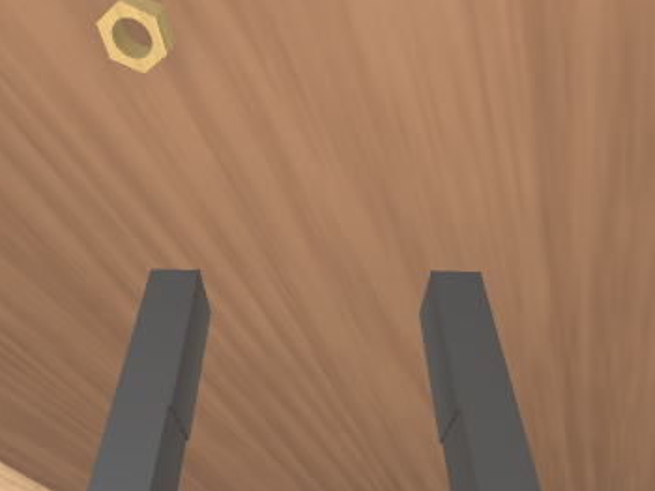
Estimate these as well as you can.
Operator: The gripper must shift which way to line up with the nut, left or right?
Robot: left
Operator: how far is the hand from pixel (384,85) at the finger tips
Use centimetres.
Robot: 6.1
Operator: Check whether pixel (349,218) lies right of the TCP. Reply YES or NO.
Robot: YES.
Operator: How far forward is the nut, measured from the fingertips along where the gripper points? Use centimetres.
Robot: 5.2
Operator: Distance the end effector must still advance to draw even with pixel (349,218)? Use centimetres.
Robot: 4.6
